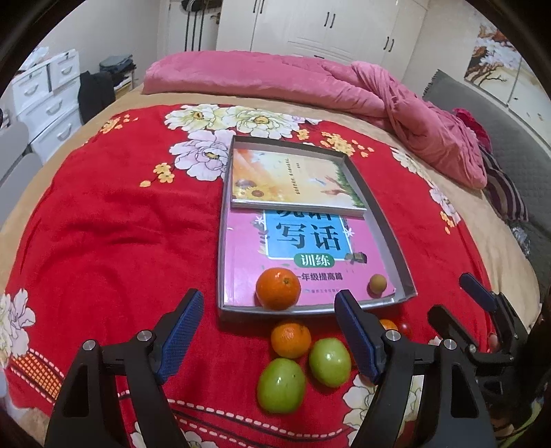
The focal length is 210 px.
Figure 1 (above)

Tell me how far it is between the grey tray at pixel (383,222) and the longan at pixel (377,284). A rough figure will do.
4 inches.
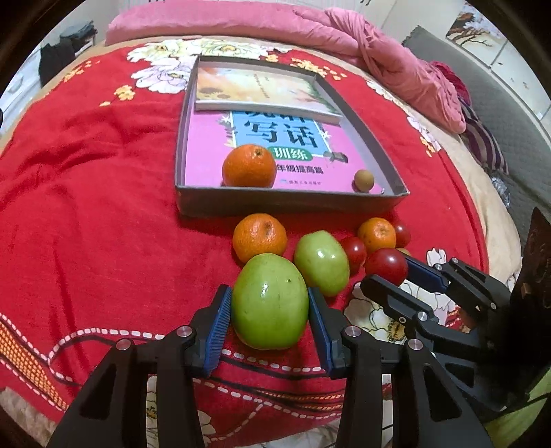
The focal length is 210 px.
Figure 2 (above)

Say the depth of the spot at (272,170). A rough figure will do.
6 inches.
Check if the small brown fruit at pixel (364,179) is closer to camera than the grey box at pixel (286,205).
No.
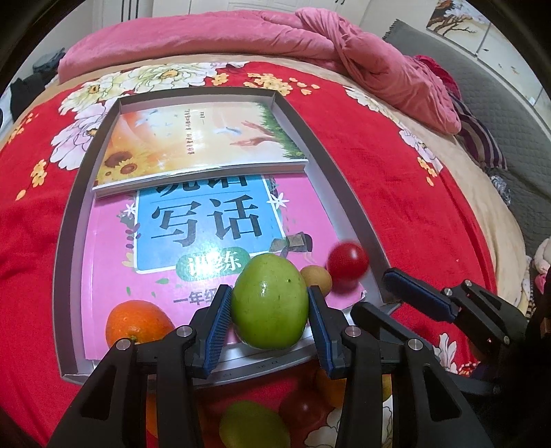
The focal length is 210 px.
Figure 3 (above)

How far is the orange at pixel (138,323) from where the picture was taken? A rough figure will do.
3 inches.
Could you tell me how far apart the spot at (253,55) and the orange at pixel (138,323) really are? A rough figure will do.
27 inches.
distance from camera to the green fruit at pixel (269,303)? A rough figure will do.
4 inches.
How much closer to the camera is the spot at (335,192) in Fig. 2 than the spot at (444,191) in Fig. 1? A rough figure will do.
13 inches.
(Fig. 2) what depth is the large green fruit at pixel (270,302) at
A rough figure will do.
4 inches.
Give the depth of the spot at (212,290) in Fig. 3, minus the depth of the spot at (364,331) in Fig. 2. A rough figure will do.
2 inches.
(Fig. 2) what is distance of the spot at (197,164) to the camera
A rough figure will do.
7 inches.
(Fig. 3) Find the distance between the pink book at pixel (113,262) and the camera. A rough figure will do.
5 inches.
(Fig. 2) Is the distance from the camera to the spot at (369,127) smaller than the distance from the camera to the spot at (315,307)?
No.
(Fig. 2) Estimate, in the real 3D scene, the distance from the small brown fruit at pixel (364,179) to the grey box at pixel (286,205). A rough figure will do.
4 inches.
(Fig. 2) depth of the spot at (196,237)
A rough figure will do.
6 inches.
